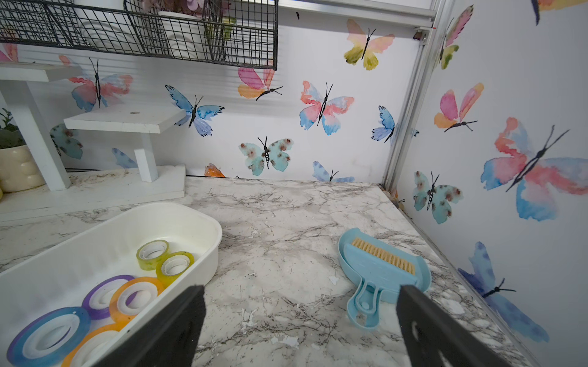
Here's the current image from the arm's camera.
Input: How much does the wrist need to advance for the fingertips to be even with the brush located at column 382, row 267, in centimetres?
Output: I'd say 17.3 centimetres.
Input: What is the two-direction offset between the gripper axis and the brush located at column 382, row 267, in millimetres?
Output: The gripper should go 134 millimetres to the right and 169 millimetres down.
